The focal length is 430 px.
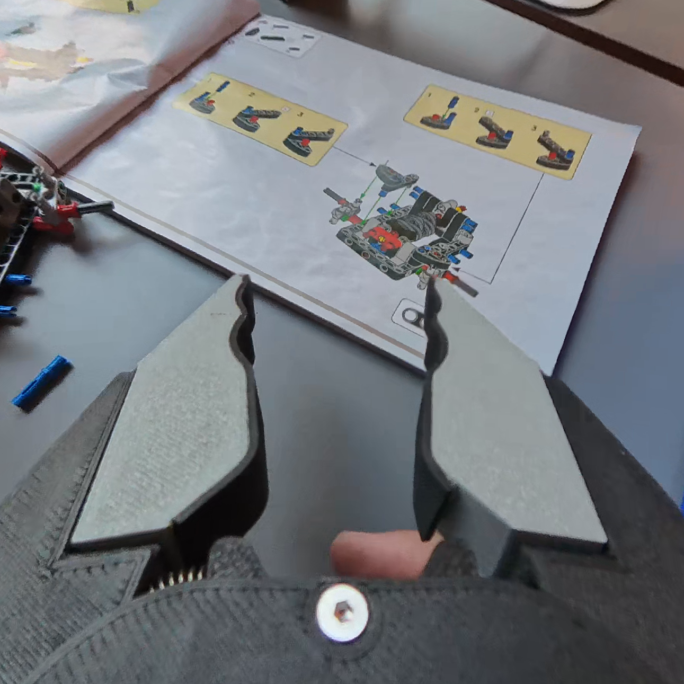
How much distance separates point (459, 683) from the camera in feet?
0.153

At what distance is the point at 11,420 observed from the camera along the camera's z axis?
0.169 meters

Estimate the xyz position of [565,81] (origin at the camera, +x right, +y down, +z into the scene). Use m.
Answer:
(0.145, -0.171, 0.268)

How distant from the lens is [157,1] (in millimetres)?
277

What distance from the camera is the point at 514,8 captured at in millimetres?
310

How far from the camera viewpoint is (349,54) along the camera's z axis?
269mm

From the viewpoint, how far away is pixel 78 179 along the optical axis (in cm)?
21.8

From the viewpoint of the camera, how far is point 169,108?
242 mm

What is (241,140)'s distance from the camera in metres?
0.231

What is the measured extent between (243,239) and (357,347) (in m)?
0.077

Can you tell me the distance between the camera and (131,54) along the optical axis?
25.0 cm

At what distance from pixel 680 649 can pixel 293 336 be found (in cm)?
15.3

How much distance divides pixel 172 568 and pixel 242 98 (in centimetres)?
25.8

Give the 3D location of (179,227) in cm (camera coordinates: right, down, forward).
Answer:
(-8.0, -5.8, 20.6)

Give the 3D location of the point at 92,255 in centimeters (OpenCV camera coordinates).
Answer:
(-12.1, -4.3, 20.4)

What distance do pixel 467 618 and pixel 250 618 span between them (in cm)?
2.5
